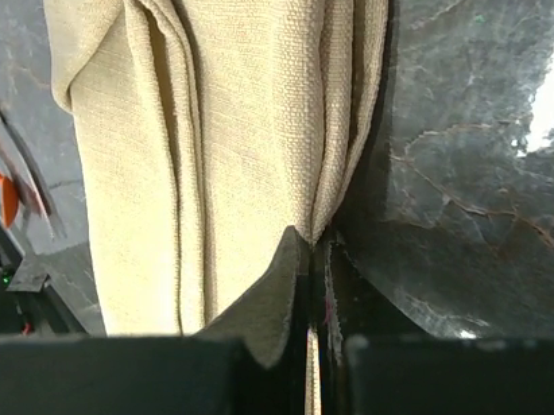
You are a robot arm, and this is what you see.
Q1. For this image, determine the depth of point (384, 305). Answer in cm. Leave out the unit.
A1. 9.1

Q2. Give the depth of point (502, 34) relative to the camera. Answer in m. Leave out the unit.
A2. 0.095

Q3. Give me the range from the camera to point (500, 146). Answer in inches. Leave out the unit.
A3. 4.1

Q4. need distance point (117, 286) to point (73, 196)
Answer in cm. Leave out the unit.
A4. 10.5

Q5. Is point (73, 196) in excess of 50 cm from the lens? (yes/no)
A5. no

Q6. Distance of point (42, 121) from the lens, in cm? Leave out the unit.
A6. 34.2

